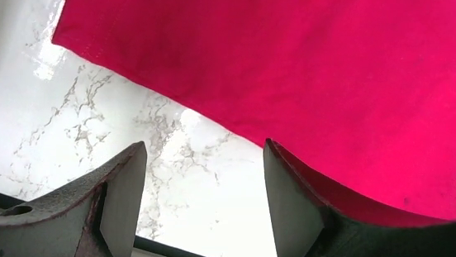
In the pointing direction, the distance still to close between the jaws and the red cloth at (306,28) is 6 centimeters.
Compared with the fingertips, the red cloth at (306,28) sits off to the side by 5 centimeters right.
